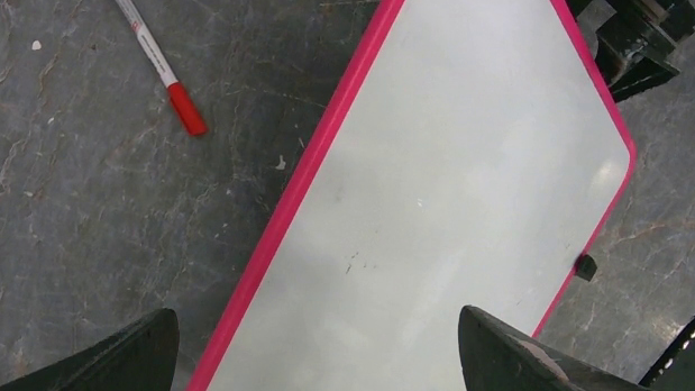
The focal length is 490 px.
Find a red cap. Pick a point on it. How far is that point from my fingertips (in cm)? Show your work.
Where the fingertips would meet: pixel (315, 318), depth ≈ 14.9 cm
Red cap: pixel (193, 121), depth ≈ 36.3 cm
Ahead = object depth − fingertip depth = 36.3 − 14.9 = 21.4 cm
Right of the fingertips ≈ -9.4 cm
Down from the fingertips ≈ -12.0 cm
Total distance = √(ahead² + right² + down²) = √(21.4² + (-9.4)² + (-12.0)²) = 26.3 cm
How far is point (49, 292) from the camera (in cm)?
38.6
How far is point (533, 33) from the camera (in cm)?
21.6
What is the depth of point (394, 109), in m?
0.184
